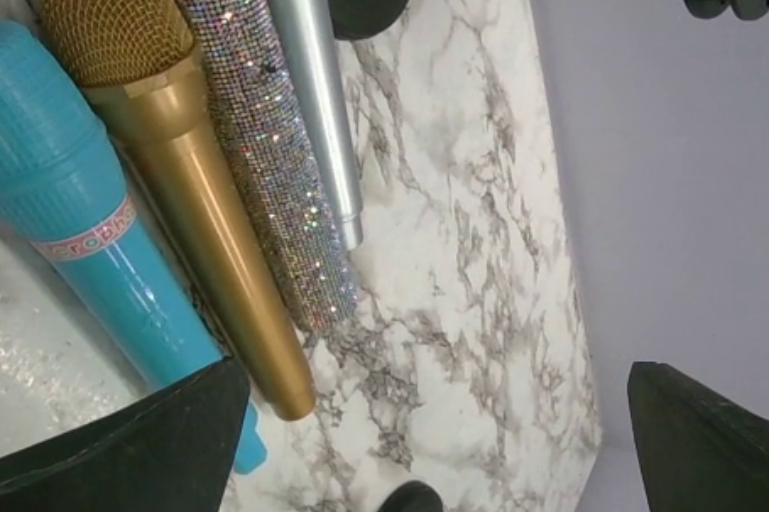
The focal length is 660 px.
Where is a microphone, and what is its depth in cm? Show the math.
Location: (9, 119)
Edges: (23, 236), (118, 166)
Size in pixels = sqrt((118 - 23)^2 + (236 - 166)^2) = 118 px
Actual size ≈ 3.7 cm
Distance from the camera = focal length * actual size / size in pixels = 660 * 3.7 / 118 = 20.7 cm
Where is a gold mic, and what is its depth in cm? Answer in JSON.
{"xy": [117, 29], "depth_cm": 21.2}
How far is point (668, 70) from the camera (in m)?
0.551
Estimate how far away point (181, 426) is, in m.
0.114
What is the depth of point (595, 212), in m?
0.718
